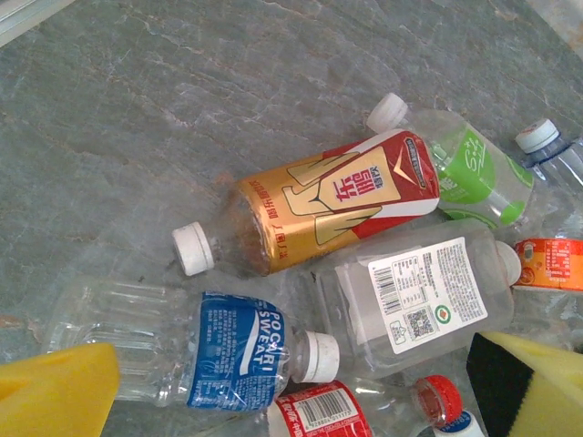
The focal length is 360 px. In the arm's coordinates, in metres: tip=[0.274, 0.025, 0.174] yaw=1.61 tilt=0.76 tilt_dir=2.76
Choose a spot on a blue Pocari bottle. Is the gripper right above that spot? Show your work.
Blue Pocari bottle: pixel (213, 350)
Where the gripper would land: (223, 327)
Error right in the picture ≈ -0.005 m
Error up in the picture ≈ -0.012 m
Picture right, in the arm's axes = (cos(yaw), sin(yaw)) = (cos(1.61), sin(1.61)) = (-0.039, 0.999)
Picture up, in the arm's axes = (-sin(yaw), cos(yaw)) = (-0.999, -0.039)
Move = error right * picture right + error up * picture up = -0.005 * (-0.039, 0.999) + (-0.012) * (-0.999, -0.039) = (0.012, -0.005) m
Target = tip + move = (0.274, 0.025) + (0.012, -0.005) = (0.286, 0.020) m
Length of the move = sqrt(0.012^2 + (-0.005)^2) = 0.013 m
Lined up (within 0.02 m)? 0.013 < 0.02, so yes
